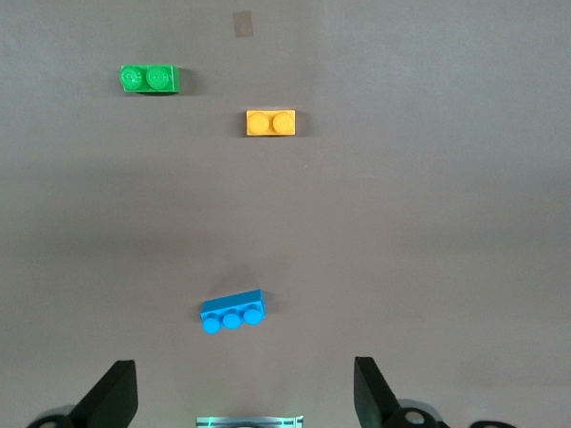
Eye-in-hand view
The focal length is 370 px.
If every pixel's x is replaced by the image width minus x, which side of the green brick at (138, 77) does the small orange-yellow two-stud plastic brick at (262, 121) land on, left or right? left
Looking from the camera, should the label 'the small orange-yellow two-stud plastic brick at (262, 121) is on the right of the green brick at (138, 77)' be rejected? no
